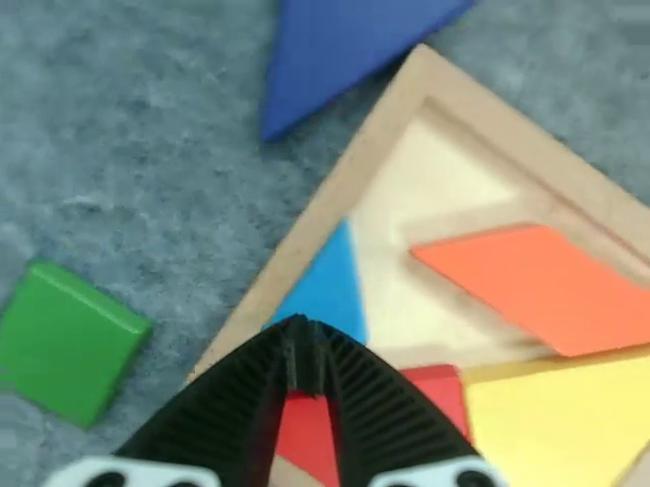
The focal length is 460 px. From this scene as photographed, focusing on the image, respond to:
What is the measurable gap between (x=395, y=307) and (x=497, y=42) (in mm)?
74

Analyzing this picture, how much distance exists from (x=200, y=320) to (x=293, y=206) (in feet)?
0.139

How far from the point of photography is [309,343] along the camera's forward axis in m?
0.117

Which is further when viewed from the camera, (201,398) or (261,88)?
(261,88)

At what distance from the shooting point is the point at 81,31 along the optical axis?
11.9 centimetres

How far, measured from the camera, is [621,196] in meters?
0.114

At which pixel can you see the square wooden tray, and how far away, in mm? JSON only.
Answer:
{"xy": [335, 198], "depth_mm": 116}

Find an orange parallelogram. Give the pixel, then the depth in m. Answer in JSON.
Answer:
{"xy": [538, 285], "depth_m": 0.117}

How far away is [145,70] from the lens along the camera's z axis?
12.0cm

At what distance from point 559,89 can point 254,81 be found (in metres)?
0.078

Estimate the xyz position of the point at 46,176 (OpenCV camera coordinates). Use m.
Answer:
(-0.080, -0.019, 0.126)

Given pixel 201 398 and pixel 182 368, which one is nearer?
pixel 201 398

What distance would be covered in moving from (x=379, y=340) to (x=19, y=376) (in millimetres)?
100

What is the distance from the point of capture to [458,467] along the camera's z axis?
0.075 meters

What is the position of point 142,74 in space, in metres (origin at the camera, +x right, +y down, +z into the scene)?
(-0.051, -0.044, 0.121)

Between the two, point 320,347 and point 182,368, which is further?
point 182,368

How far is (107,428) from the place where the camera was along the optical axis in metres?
0.138

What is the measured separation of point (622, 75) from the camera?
0.381ft

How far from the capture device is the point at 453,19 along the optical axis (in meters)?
0.115
